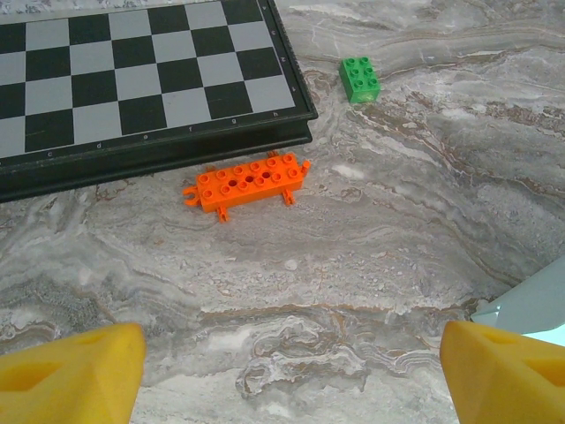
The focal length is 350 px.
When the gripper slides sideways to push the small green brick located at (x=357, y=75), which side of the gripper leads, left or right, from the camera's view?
right

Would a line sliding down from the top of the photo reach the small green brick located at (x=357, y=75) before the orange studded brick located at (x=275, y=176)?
yes

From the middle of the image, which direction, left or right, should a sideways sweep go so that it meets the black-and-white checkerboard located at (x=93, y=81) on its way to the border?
left

